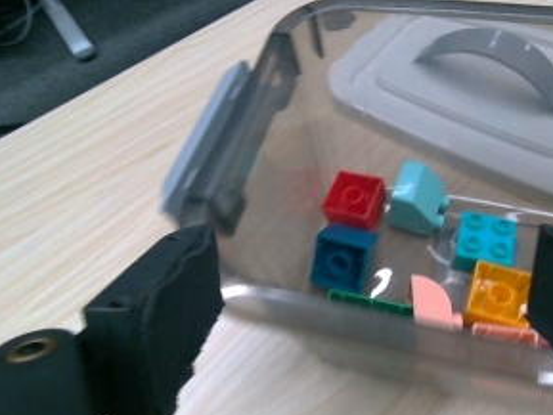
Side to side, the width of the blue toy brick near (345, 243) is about 31 millimeters.
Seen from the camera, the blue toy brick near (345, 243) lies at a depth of 249 millimeters.
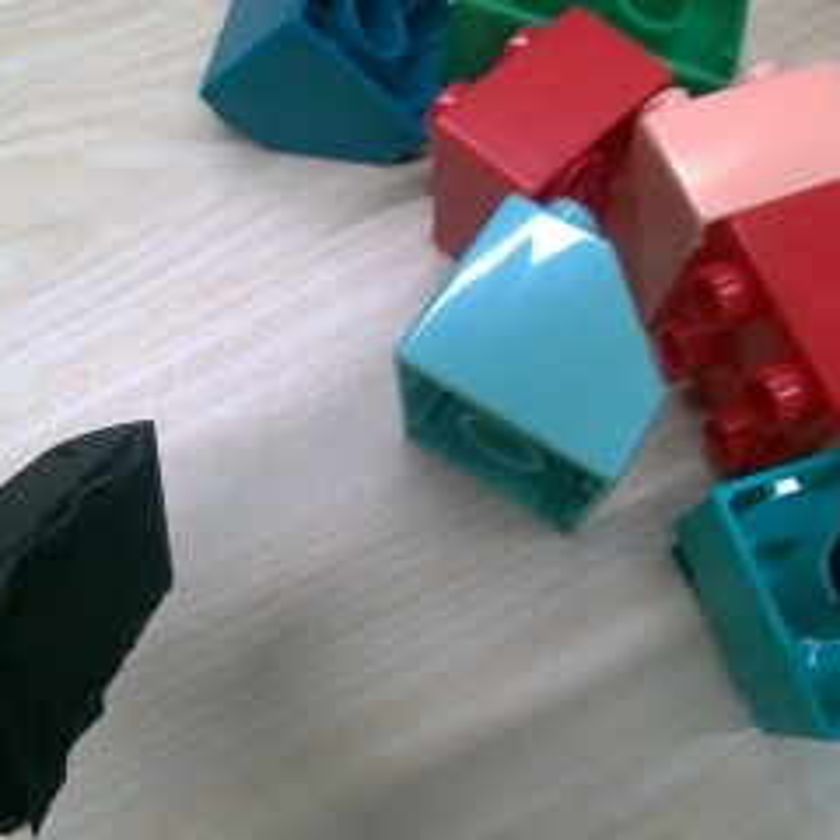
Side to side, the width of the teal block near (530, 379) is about 31 millimeters.
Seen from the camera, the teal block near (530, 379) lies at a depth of 94 millimeters.
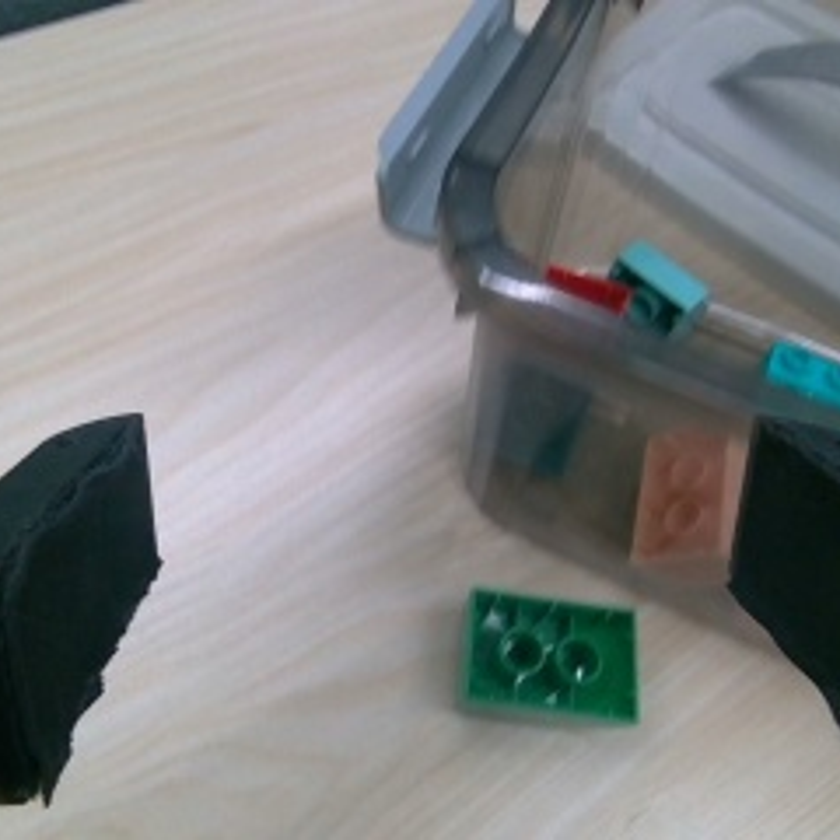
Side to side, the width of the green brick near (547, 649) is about 32 millimeters.
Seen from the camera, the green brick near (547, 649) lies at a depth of 221 millimeters.
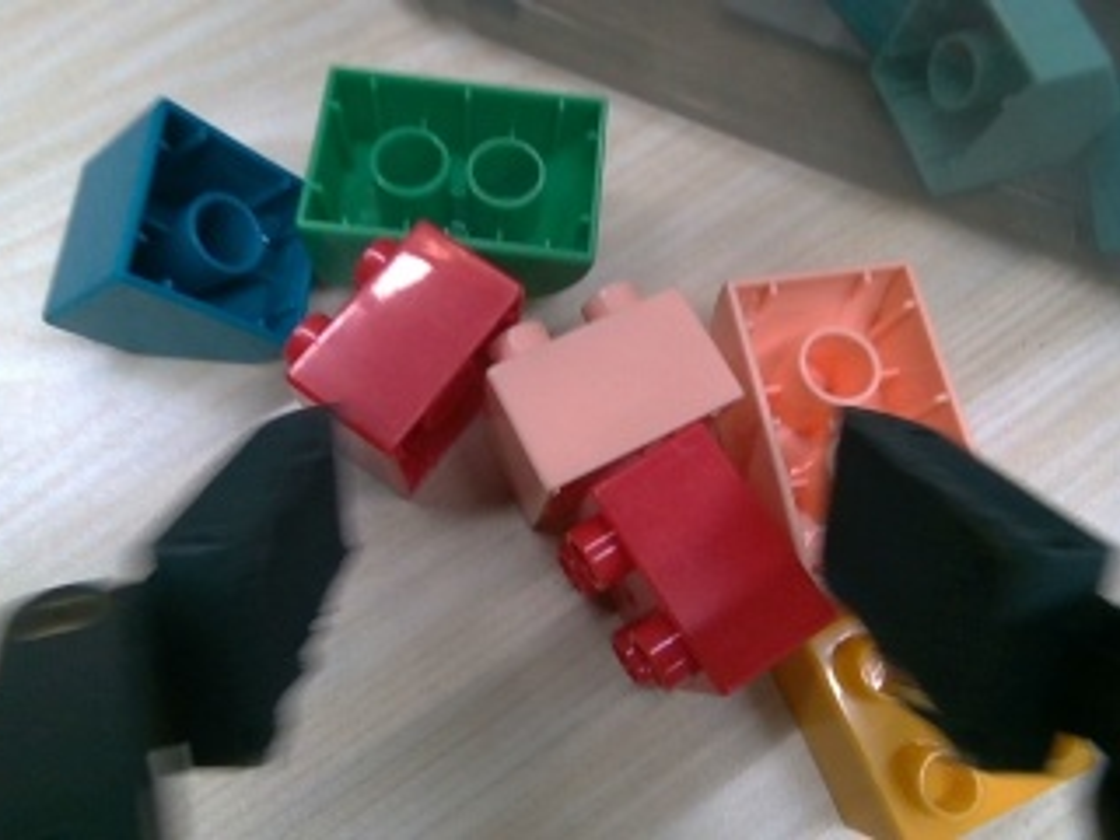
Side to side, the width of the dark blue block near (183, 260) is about 40 millimeters.
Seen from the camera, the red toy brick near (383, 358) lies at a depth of 108 millimeters.
